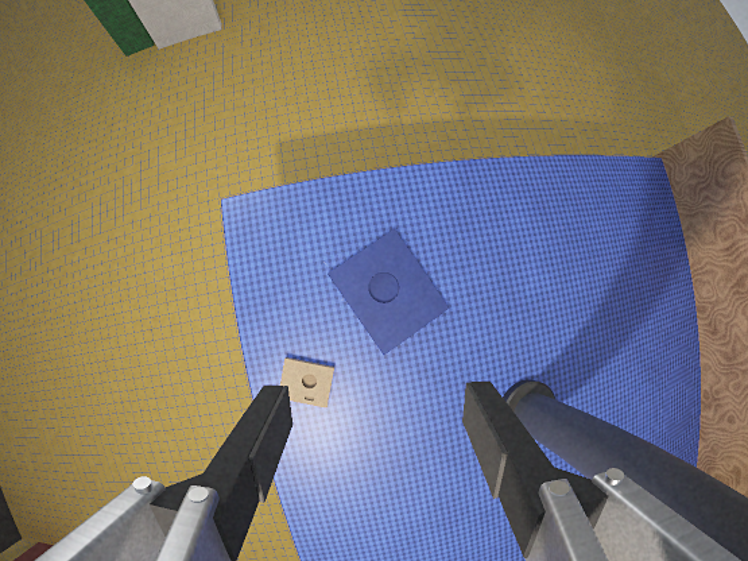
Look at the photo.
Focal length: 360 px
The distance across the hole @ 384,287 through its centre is 4.0 cm.
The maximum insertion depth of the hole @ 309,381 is 0.9 cm.
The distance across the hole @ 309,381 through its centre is 1.9 cm.
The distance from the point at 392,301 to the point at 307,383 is 15.2 cm.
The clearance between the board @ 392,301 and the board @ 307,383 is 6.1 cm.
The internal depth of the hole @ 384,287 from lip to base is 0.7 cm.
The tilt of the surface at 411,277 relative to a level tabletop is 0 deg.
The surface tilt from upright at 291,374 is 90 deg.
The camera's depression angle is 82 deg.
